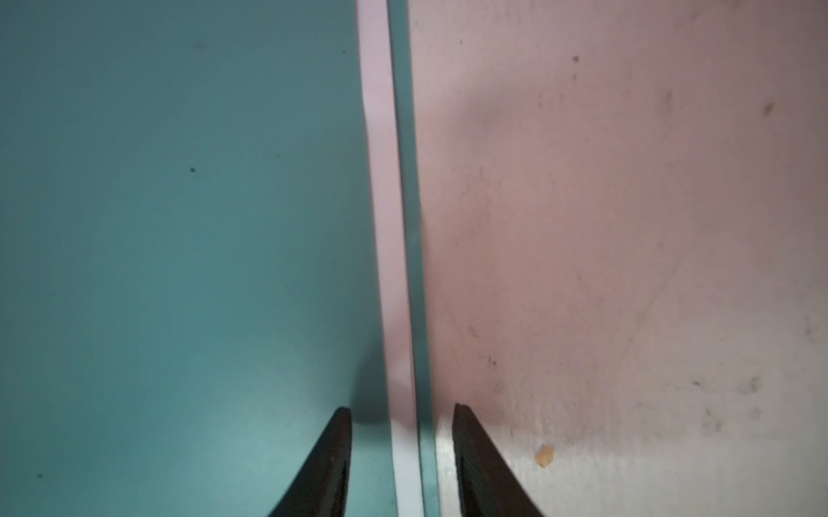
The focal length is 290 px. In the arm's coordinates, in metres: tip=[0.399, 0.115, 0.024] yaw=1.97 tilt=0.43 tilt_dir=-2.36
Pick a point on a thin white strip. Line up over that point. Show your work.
Thin white strip: at (375, 52)
Where the gripper would land: (399, 406)
Gap right in the image ~ -0.007 m
Gap up in the image ~ 0.112 m
Image right, in the arm's axes = (cos(yaw), sin(yaw)) = (cos(1.97), sin(1.97)) = (-0.389, 0.921)
Image up, in the arm's axes = (-sin(yaw), cos(yaw)) = (-0.921, -0.389)
Move = gap right * image right + gap up * image up = -0.007 * (-0.389, 0.921) + 0.112 * (-0.921, -0.389) = (-0.100, -0.050) m
Target = tip + move = (0.399, 0.115) + (-0.100, -0.050) = (0.299, 0.065) m
Length of the move = sqrt((-0.100)**2 + (-0.050)**2) = 0.112 m
Lined up before the move (within 0.02 m)? 0.112 >= 0.02, so no
